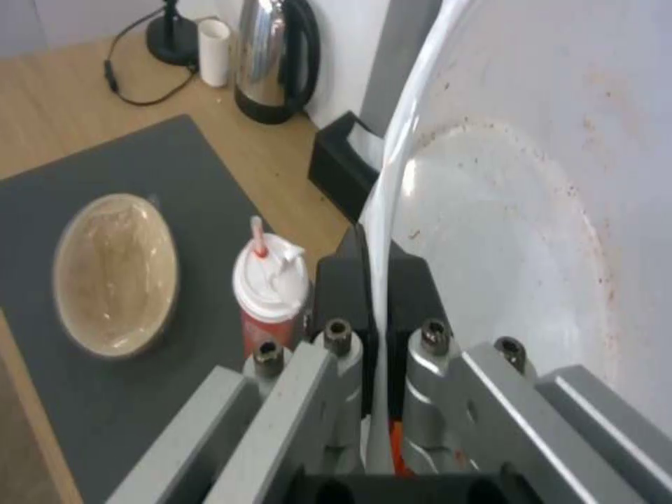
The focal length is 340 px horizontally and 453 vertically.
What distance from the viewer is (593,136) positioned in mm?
177

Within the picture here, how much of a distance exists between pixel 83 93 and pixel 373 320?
86.9cm

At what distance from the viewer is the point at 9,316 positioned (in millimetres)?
477

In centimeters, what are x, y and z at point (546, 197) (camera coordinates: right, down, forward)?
(11.7, -2.1, 18.9)

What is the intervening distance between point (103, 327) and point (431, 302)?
51.0 cm

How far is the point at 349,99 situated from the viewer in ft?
2.51

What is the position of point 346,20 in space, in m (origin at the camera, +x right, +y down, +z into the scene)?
(0.020, -0.350, 0.696)

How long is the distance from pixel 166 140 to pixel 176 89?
14.1cm

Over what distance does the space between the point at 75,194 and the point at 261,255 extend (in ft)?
1.40

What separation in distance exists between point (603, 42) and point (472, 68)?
6.1 centimetres

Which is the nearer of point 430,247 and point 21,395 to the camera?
point 430,247

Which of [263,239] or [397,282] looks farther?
[263,239]

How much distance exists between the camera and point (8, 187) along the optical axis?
1.874 ft

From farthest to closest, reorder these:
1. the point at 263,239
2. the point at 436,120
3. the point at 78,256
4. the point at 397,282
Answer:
the point at 78,256 → the point at 263,239 → the point at 436,120 → the point at 397,282

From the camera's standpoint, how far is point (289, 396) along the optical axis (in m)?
0.07

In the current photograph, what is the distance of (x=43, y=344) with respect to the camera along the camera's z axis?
47.2cm

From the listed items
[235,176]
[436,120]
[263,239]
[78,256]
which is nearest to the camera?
[436,120]

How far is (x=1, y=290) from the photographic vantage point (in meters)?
0.49

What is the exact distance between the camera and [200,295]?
0.57 meters

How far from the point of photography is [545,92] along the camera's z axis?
172mm

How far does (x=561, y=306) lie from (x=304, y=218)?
0.57 meters

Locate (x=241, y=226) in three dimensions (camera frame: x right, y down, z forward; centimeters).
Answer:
(-18.6, -3.2, 66.2)
